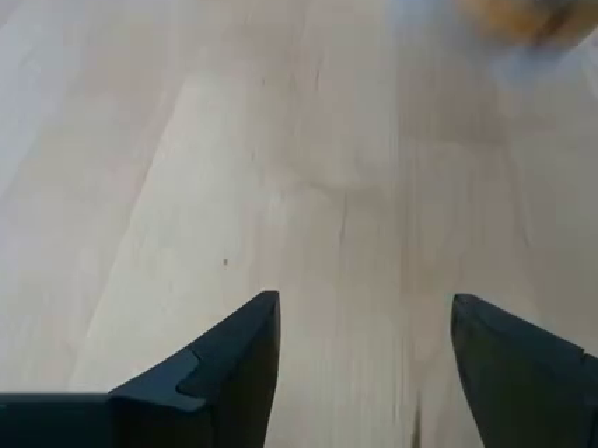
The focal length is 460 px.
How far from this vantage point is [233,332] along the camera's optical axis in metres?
0.081

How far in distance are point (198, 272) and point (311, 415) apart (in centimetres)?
5.7

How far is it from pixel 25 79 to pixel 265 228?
5.08 inches

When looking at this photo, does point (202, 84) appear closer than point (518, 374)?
No

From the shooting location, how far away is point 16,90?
194 millimetres

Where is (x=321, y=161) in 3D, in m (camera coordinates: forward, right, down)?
(0.179, 0.009, -0.024)

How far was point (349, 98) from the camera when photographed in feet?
0.662

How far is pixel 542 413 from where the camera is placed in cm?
6.7

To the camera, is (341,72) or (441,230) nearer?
(441,230)

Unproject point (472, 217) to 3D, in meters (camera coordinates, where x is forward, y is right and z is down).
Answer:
(0.167, 0.065, -0.002)

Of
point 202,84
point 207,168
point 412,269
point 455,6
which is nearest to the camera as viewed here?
point 412,269

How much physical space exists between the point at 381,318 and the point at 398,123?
90mm

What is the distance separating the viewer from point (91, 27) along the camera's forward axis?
222 mm

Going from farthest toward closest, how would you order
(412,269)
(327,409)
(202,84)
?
1. (202,84)
2. (412,269)
3. (327,409)

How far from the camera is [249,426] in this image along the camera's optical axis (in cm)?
7.6

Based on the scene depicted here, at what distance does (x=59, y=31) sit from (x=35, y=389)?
0.170 m

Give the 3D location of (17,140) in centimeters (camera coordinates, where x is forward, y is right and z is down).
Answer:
(17.8, -10.8, -3.2)

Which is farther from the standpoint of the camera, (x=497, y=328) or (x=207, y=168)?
(x=207, y=168)

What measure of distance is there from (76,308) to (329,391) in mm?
81

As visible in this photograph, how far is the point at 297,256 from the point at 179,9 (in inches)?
6.19

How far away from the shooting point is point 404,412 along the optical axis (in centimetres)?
12.6

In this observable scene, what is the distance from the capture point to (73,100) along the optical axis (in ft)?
0.632

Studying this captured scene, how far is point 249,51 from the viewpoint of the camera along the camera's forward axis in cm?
21.8
